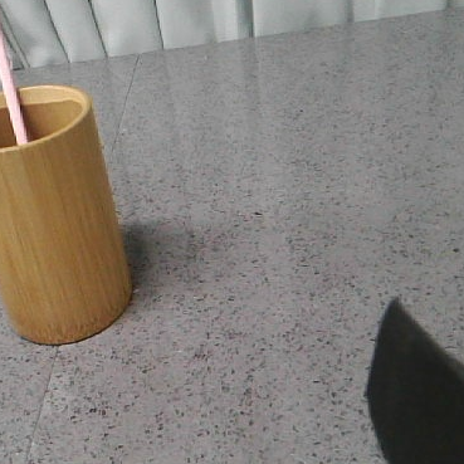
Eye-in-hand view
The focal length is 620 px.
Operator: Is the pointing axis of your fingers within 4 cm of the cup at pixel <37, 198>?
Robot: no
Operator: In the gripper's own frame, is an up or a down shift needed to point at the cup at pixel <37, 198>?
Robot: down
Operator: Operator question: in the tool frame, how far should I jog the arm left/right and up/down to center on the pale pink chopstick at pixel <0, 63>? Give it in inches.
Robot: 3.4 left, 1.0 up
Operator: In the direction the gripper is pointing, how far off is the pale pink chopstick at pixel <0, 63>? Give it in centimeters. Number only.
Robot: 24.7
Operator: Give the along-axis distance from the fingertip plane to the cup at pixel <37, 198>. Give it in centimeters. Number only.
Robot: 19.4
